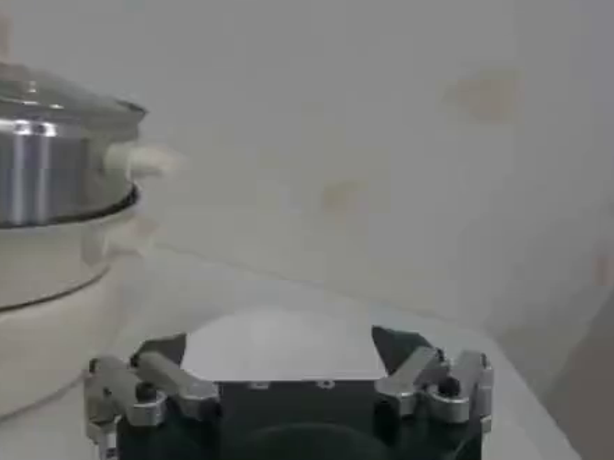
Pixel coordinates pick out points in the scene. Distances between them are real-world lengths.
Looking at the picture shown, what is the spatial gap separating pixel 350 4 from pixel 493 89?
8.52 inches

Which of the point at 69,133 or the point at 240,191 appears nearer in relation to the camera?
the point at 69,133

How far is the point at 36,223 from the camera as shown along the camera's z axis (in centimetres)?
25.9

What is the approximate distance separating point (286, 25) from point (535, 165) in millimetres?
381

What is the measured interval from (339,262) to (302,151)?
173 mm

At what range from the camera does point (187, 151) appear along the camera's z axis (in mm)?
660

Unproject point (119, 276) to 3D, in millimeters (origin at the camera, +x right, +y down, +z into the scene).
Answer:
(-166, 41, 387)

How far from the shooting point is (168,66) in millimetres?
633

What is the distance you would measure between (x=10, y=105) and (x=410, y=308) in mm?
587

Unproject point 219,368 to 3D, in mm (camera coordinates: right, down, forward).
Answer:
(-80, 126, 406)

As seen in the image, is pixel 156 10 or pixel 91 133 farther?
pixel 156 10

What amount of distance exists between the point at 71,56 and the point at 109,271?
440 mm

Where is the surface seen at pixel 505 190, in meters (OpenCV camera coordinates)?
(0.268, -0.054, 0.648)

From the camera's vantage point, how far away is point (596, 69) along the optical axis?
0.606m

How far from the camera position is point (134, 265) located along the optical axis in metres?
0.595

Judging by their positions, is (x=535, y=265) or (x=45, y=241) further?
(x=535, y=265)

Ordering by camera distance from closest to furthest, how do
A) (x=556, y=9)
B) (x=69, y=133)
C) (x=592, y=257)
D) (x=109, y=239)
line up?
(x=69, y=133)
(x=109, y=239)
(x=556, y=9)
(x=592, y=257)

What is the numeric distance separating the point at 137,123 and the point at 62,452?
235 mm

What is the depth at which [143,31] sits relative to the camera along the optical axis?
2.040 ft

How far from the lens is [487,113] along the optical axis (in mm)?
626

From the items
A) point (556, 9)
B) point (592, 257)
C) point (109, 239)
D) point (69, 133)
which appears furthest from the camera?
point (592, 257)

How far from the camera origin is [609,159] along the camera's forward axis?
2.069 ft

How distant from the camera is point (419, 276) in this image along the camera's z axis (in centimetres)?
68.3
